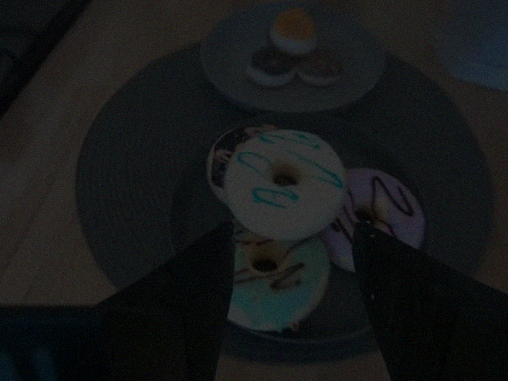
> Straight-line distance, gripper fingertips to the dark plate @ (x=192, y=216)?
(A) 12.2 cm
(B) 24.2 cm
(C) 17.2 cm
(C)
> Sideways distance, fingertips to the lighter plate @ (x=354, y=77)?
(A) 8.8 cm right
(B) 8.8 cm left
(A)
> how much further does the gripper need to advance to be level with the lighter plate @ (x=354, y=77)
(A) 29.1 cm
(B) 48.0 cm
(A)
